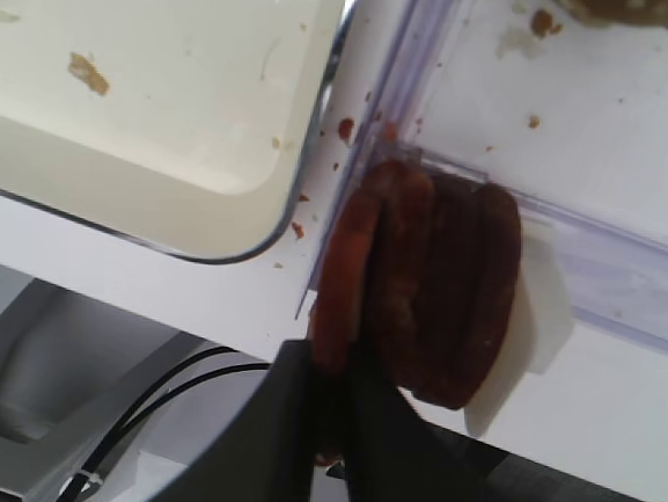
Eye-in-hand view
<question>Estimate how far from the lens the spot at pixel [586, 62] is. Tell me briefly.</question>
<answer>Roughly 14.2 cm from the viewpoint.</answer>
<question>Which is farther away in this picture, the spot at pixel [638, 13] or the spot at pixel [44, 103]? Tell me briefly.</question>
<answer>The spot at pixel [44, 103], by depth.</answer>
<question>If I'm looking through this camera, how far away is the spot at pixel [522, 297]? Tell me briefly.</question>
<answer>Roughly 13.0 cm.</answer>
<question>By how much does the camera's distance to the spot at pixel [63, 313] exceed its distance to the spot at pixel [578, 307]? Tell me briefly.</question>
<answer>25.6 cm more distance.</answer>
